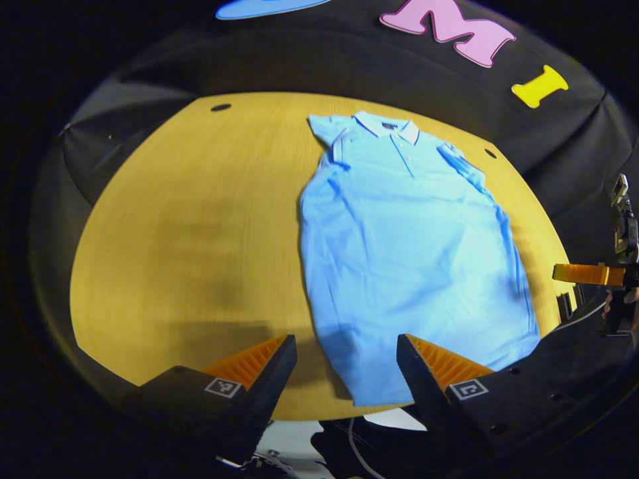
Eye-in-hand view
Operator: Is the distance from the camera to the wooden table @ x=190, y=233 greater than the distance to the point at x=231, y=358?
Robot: Yes
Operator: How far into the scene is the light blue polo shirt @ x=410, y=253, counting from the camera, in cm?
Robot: Roughly 23.7 cm from the viewpoint.
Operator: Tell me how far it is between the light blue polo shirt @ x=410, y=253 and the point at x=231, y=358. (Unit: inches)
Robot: 8.7 in or so.
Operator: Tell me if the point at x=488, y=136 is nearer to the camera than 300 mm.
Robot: No
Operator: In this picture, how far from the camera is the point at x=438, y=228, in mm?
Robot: It's about 265 mm away.
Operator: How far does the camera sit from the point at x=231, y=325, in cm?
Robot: Estimated at 17.7 cm.
